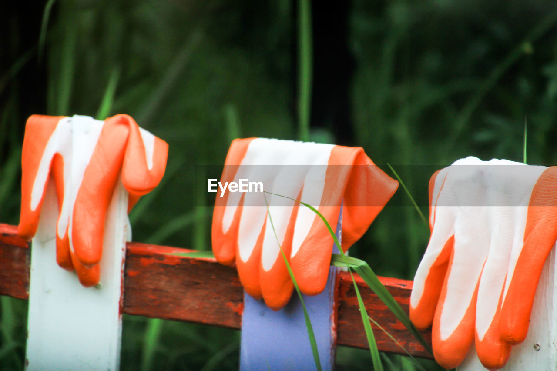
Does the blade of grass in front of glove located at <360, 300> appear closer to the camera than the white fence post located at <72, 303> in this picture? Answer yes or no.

Yes.

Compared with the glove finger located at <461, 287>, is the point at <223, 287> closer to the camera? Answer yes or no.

No.

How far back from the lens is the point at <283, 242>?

44.6 cm.

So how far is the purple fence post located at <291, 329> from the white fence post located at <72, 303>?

16.7 cm.

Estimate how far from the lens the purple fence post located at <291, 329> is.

46.1 cm.

